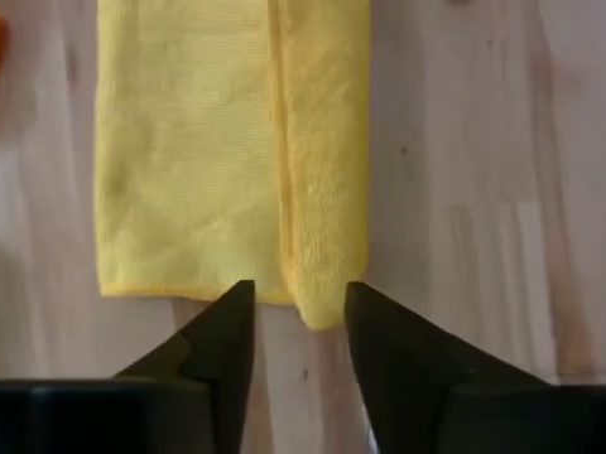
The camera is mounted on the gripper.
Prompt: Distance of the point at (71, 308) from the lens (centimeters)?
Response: approx. 19.6 cm

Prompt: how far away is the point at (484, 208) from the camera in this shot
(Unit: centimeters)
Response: approx. 19.1 cm

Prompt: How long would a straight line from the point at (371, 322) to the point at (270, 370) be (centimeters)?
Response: approx. 12.2 cm

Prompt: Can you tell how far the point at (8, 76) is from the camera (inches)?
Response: approx. 7.8 in

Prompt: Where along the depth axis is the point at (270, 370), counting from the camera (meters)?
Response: approx. 0.193 m

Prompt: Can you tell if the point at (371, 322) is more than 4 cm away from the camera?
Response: yes

